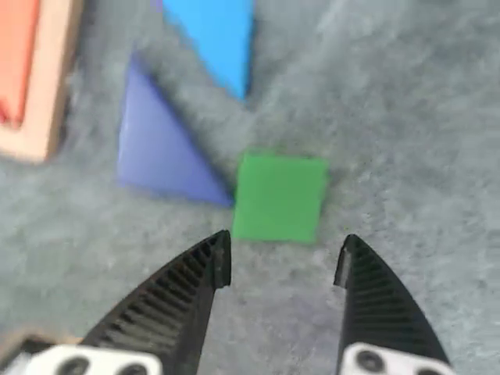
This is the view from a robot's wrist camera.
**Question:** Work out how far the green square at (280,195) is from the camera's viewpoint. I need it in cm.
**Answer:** Somewhere near 14.1 centimetres.

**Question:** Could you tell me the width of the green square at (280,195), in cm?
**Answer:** The green square at (280,195): about 3.5 centimetres.

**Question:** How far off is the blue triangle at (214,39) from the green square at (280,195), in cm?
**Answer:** Roughly 6.3 centimetres in a straight line.

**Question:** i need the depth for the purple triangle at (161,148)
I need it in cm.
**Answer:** Somewhere near 13.5 centimetres.

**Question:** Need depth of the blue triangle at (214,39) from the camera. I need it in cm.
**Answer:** Somewhere near 12.7 centimetres.

